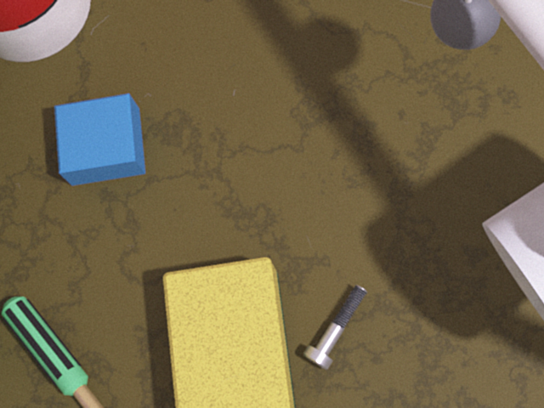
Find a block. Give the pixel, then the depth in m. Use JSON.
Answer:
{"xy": [99, 139], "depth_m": 0.565}

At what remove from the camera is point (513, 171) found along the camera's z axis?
0.558 meters

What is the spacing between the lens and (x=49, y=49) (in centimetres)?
60.7

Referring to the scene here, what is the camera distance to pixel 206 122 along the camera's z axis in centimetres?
58.8

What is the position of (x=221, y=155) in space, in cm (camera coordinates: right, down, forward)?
(-2.9, -2.8, 58.1)

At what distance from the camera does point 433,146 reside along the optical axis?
56.7 centimetres

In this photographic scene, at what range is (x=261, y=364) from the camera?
0.511m

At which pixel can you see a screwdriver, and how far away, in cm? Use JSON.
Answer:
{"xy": [48, 350], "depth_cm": 54.5}

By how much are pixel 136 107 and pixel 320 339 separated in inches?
6.73

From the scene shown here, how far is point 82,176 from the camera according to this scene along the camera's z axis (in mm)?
573

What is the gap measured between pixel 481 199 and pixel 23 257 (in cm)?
25.8

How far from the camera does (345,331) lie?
0.545 meters

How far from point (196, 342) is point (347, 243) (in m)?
0.101

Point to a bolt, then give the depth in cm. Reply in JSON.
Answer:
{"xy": [335, 330], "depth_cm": 53.4}

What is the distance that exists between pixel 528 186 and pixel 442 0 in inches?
6.13

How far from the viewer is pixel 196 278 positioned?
20.78 inches

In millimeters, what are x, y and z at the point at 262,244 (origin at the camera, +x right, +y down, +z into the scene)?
(-5, 22, 564)
